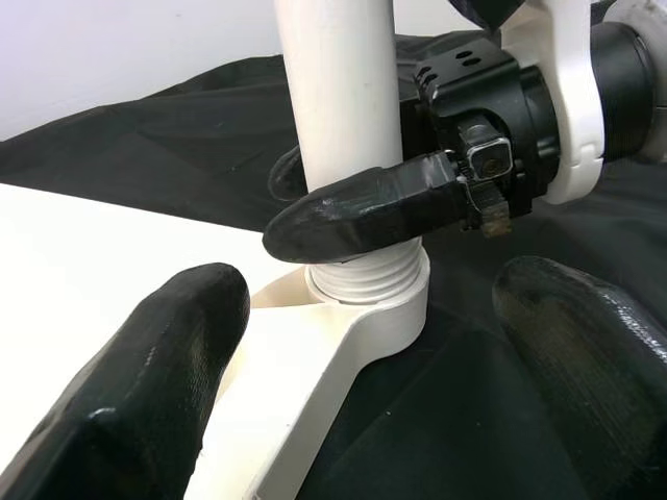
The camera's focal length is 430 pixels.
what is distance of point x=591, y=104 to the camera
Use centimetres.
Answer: 12.1 cm
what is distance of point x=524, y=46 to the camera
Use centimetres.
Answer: 12.9 cm
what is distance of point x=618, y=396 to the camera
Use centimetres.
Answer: 6.3 cm
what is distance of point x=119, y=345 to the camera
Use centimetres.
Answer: 6.3 cm
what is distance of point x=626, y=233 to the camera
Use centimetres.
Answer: 23.9 cm
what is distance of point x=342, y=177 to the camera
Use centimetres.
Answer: 14.3 cm
